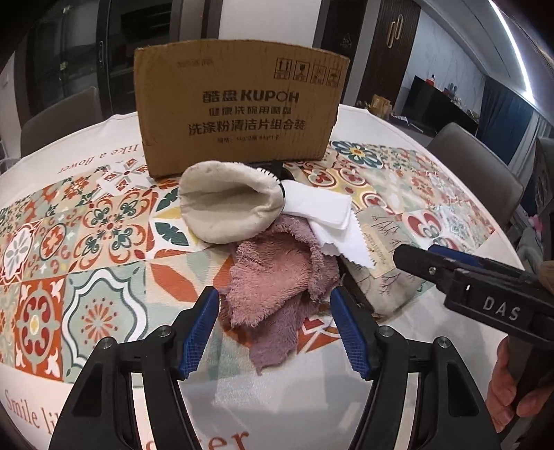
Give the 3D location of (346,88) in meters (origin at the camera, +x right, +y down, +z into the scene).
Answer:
(0.938, -1.935, 2.198)

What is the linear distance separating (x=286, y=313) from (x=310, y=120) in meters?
0.216

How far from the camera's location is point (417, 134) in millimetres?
2193

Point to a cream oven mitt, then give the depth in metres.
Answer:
(225, 208), 0.145 metres

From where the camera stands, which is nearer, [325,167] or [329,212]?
[329,212]

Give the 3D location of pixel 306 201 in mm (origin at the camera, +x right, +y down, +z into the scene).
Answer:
(27, -28, 174)

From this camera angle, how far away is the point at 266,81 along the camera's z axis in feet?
0.570

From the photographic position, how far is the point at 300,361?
0.121 m

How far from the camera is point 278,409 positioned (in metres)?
0.098

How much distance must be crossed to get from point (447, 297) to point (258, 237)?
118mm

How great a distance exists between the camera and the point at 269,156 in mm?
253

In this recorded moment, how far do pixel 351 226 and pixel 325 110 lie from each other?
0.155 m

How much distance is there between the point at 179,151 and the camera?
20.0 centimetres

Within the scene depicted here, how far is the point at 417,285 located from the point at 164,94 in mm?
279

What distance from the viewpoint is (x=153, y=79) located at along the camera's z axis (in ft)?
0.426

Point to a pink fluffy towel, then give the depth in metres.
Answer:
(277, 277), 0.132 metres

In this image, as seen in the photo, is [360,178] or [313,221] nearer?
[313,221]

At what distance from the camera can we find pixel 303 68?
0.564 ft

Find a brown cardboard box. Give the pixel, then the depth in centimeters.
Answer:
[239,111], 19.2 centimeters

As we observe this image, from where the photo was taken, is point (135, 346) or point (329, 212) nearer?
point (135, 346)
